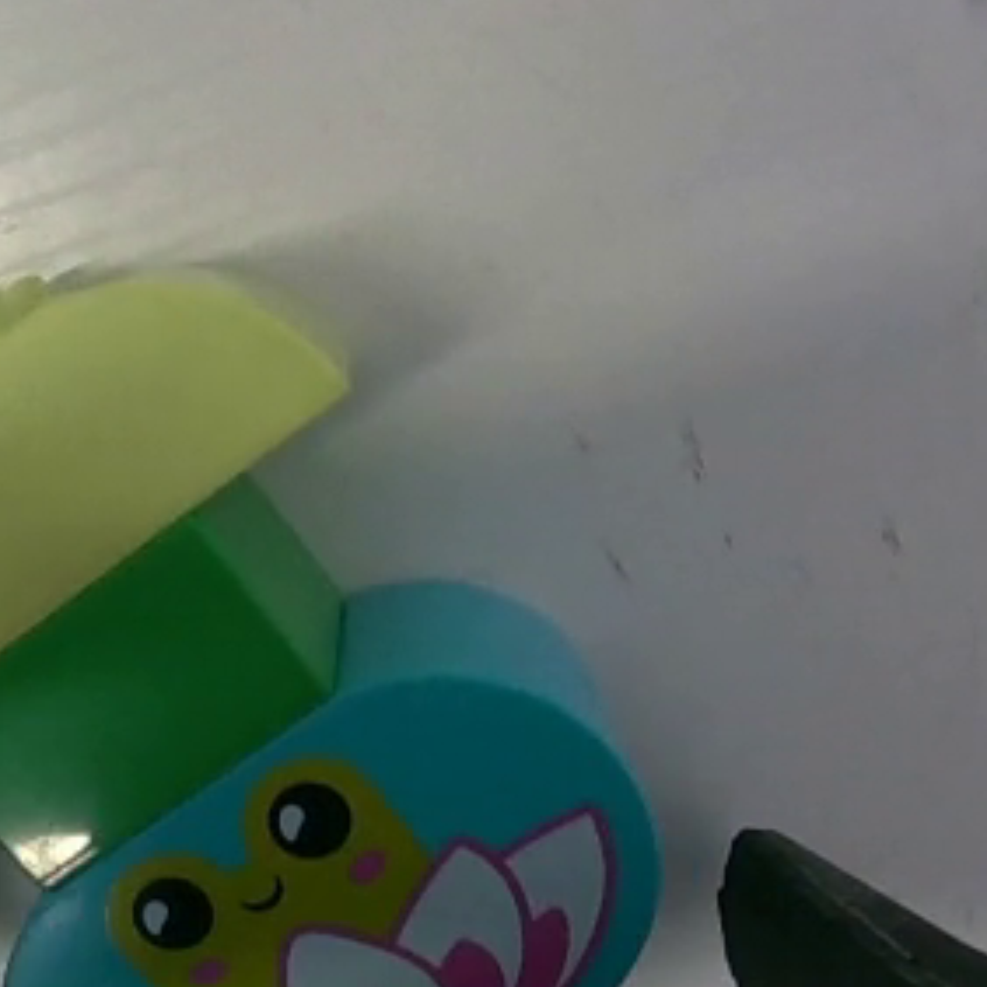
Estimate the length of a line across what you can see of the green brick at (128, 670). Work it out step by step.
Actual size ≈ 1.9 cm
Opposite edges: (77, 600), (209, 780)
Apparent size = sqrt((209 - 77)^2 + (780 - 600)^2) = 223 px
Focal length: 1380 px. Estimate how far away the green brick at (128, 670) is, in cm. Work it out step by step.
Depth = focal length * actual size / apparent size = 1380 * 1.9 / 223 = 11.8 cm
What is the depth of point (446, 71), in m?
0.126
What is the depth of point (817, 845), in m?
0.153
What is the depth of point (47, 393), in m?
0.110
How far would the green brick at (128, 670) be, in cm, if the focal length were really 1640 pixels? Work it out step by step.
Depth = focal length * actual size / apparent size = 1640 * 1.9 / 223 = 14.0 cm
